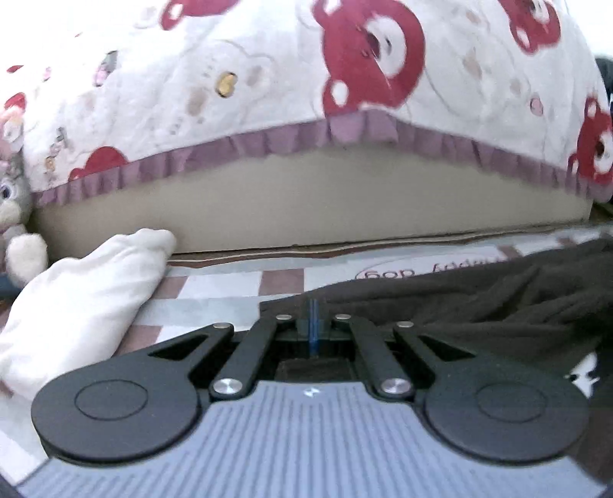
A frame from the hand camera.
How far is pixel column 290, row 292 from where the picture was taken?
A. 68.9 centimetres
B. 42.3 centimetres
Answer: B
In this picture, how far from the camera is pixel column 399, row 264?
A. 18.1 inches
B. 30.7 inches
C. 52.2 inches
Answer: A
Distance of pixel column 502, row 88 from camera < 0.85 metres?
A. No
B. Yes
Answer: B
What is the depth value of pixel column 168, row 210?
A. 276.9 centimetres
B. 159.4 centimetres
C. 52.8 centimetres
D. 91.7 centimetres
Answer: C
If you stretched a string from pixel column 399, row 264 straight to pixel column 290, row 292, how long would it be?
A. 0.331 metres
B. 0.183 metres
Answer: B
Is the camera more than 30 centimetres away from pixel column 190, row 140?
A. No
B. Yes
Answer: B
